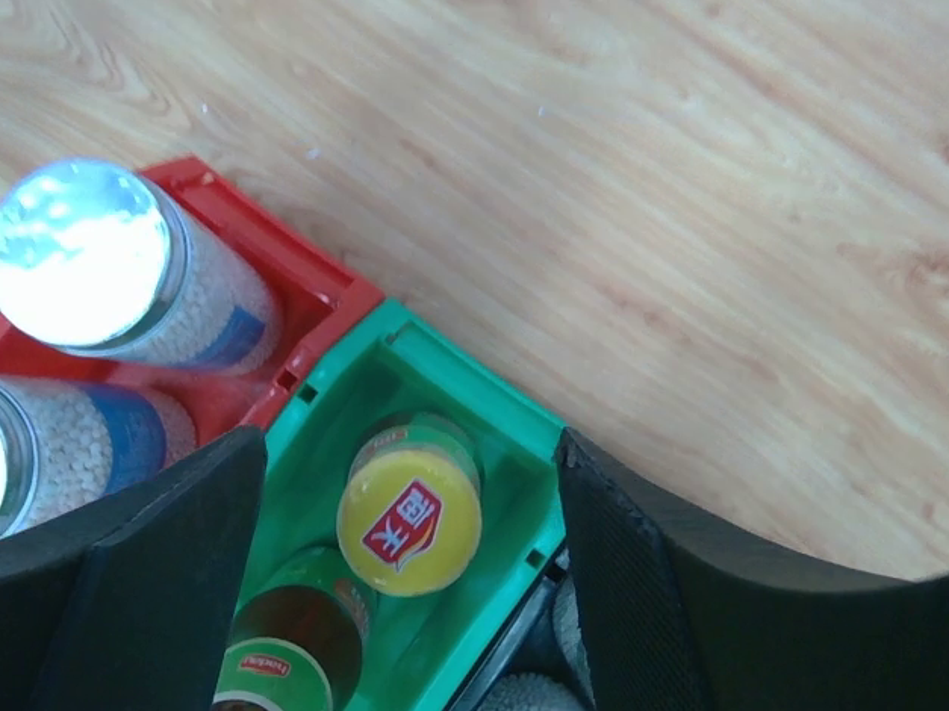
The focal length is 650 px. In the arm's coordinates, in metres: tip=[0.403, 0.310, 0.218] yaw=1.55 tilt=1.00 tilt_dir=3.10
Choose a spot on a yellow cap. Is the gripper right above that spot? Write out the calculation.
Yellow cap: at (410, 499)
Going straight down, the gripper lands at: (410, 443)
Offset right in the picture ≈ -0.001 m
Offset up in the picture ≈ -0.022 m
Picture right, in the arm's axes = (cos(yaw), sin(yaw)) = (cos(1.55), sin(1.55)) = (0.021, 1.000)
Picture up, in the arm's axes = (-sin(yaw), cos(yaw)) = (-1.000, 0.021)
Move = offset right * picture right + offset up * picture up = -0.001 * (0.021, 1.000) + (-0.022) * (-1.000, 0.021) = (0.022, -0.001) m
Target = tip + move = (0.403, 0.310) + (0.022, -0.001) = (0.425, 0.309) m
Distance to move = sqrt(0.022^2 + (-0.001)^2) = 0.022 m
Lined up (within 0.02 m)? 0.022 >= 0.02, so no
